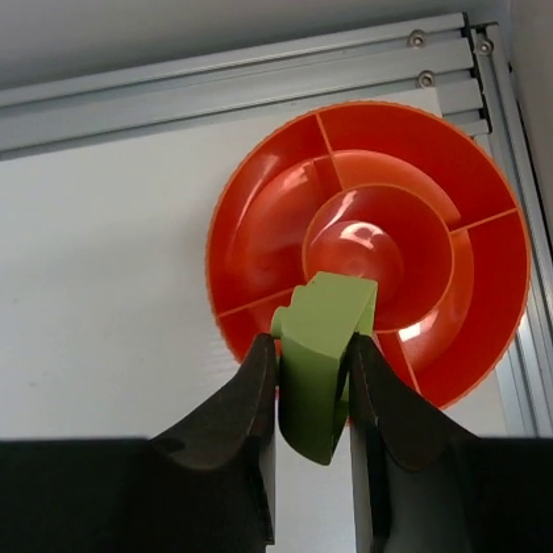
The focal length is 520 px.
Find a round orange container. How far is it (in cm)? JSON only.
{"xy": [421, 158], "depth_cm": 26.8}
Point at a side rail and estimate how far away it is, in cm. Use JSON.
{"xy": [540, 342], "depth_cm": 35.4}
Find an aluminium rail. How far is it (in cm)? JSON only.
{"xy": [158, 92], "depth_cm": 34.0}
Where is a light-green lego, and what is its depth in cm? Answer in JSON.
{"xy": [332, 310], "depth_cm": 13.1}
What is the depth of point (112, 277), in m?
0.321
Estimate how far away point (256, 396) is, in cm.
9.5
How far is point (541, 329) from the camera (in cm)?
35.7
